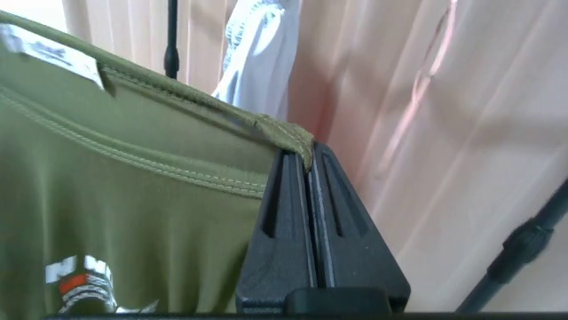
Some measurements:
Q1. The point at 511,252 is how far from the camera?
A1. about 35.1 cm

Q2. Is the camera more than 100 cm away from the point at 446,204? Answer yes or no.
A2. no

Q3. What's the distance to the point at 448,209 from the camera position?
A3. about 62.3 cm

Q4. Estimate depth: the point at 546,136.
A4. about 49.9 cm

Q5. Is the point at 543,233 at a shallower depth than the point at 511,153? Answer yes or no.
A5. yes

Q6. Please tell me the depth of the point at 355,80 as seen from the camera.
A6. about 63.1 cm

